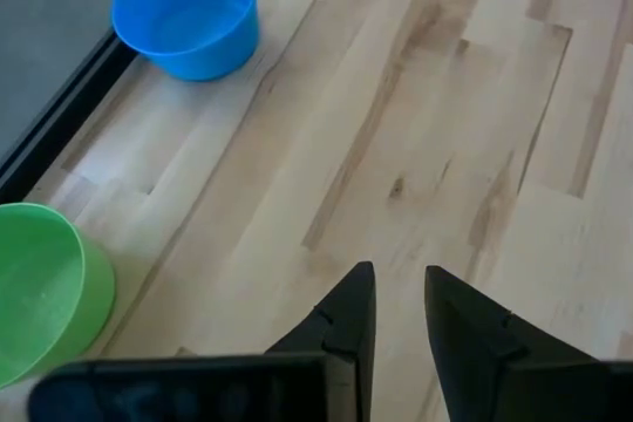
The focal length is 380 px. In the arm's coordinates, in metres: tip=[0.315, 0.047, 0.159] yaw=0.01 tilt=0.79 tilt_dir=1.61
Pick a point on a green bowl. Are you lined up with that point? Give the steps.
Green bowl: at (39, 287)
Spot straight below the gripper: (394, 342)
Gap right in the picture ≈ -0.259 m
Gap up in the picture ≈ 0.040 m
Picture right, in the arm's axes = (cos(yaw), sin(yaw)) = (cos(0.01), sin(0.01)) = (1.000, 0.010)
Picture up, in the arm's axes = (-sin(yaw), cos(yaw)) = (-0.010, 1.000)
Move = gap right × picture right + gap up × picture up = -0.259 × (1.000, 0.010) + 0.040 × (-0.010, 1.000) = (-0.259, 0.037) m
Goal = tip + move = (0.315, 0.047) + (-0.259, 0.037) = (0.056, 0.084) m
Length of the move = √((-0.259)² + 0.037²) = 0.262 m
Lined up (within 0.02 m)? 0.262 ≥ 0.02, so no
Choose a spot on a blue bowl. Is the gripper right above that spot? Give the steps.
Blue bowl: at (188, 34)
Spot straight below the gripper: (394, 342)
Gap right in the picture ≈ -0.183 m
Gap up in the picture ≈ 0.272 m
Picture right, in the arm's axes = (cos(yaw), sin(yaw)) = (cos(0.01), sin(0.01)) = (1.000, 0.010)
Picture up, in the arm's axes = (-sin(yaw), cos(yaw)) = (-0.010, 1.000)
Move = gap right × picture right + gap up × picture up = -0.183 × (1.000, 0.010) + 0.272 × (-0.010, 1.000) = (-0.186, 0.270) m
Goal = tip + move = (0.315, 0.047) + (-0.186, 0.270) = (0.129, 0.317) m
Length of the move = √((-0.186)² + 0.270²) = 0.328 m
Lined up (within 0.02 m)? 0.328 ≥ 0.02, so no
